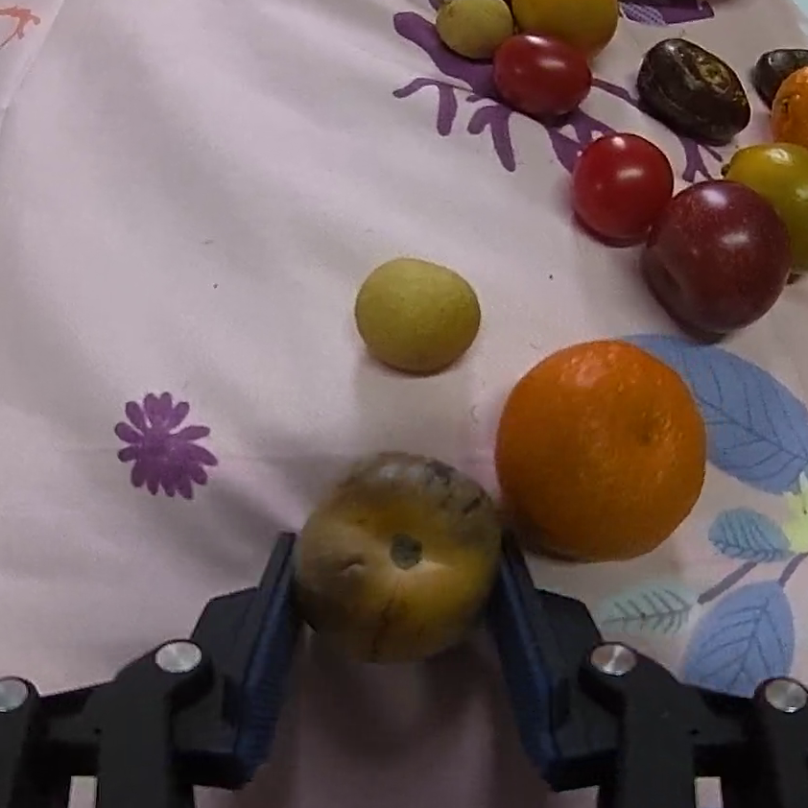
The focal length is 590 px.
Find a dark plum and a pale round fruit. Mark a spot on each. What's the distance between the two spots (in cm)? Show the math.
Dark plum: pixel (718, 259), depth ≈ 12.3 cm
Pale round fruit: pixel (416, 314), depth ≈ 12.9 cm
Gap across the image ≈ 7.4 cm
Depth gap = 12.9 - 12.3 = 0.6 cm
Total distance = √(gap across the image² + depth gap²) = √(7.4² + 0.6²) = 7.4 cm
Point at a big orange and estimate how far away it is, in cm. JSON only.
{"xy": [601, 449], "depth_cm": 10.3}
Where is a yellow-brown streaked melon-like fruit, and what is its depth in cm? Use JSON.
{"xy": [398, 556], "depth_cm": 10.3}
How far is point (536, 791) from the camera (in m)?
0.106
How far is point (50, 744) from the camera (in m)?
0.063
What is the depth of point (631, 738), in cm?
6.1
